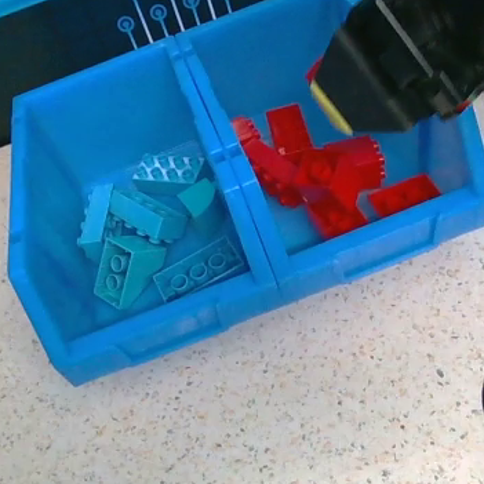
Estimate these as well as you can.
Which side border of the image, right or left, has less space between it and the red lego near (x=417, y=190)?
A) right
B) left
A
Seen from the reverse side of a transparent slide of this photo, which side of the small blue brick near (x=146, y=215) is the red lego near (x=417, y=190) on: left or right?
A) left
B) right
A
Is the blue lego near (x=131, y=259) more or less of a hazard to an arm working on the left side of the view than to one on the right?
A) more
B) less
A
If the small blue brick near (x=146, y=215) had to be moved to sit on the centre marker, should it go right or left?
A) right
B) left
A
